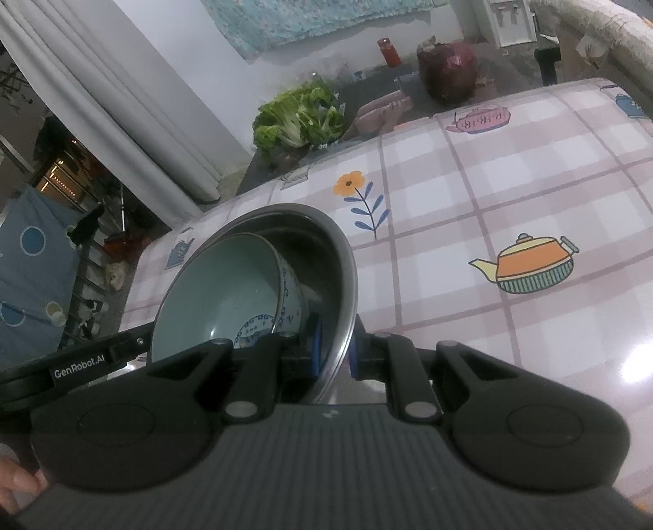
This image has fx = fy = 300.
Kindly provide the distance between the green bowl at pixel x=220, y=293 and the steel bowl at pixel x=326, y=252. Give it in m. A rough figure will do.
0.08

Check which of the green bowl at pixel x=220, y=293 and the steel bowl at pixel x=326, y=252 is farther from the camera.
green bowl

Say the depth of pixel x=520, y=210. Give it in m. A rough figure will do.
0.20

